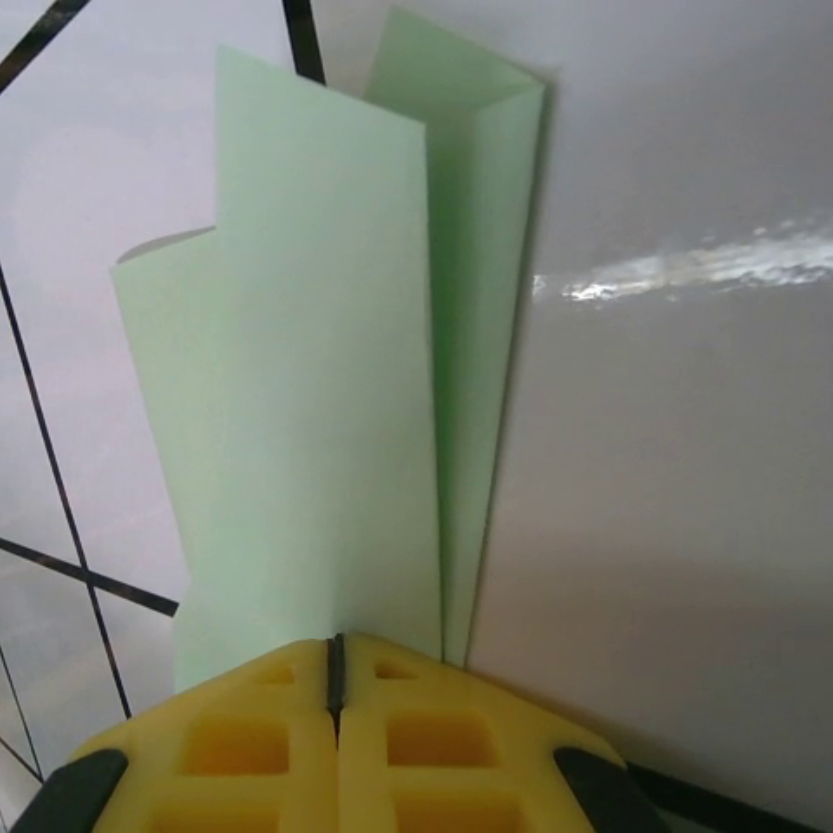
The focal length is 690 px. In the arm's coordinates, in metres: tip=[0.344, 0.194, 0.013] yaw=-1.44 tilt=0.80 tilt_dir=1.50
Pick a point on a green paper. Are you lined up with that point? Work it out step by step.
Green paper: at (479, 104)
Where the gripper would land, going straight down: (351, 667)
Error right in the image ≈ 0.019 m
Error up in the image ≈ 0.069 m
Image right, in the arm's axes = (cos(yaw), sin(yaw)) = (cos(-1.44), sin(-1.44)) = (0.130, -0.991)
Image up, in the arm's axes = (-sin(yaw), cos(yaw)) = (0.991, 0.130)
Move = error right × image right + error up × image up = 0.019 × (0.130, -0.991) + 0.069 × (0.991, 0.130) = (0.071, -0.010) m
Goal = tip + move = (0.344, 0.194) + (0.071, -0.010) = (0.415, 0.184) m
Length of the move = √(0.071² + (-0.010)²) = 0.072 m
Lined up (within 0.02 m)? 0.072 ≥ 0.02, so no
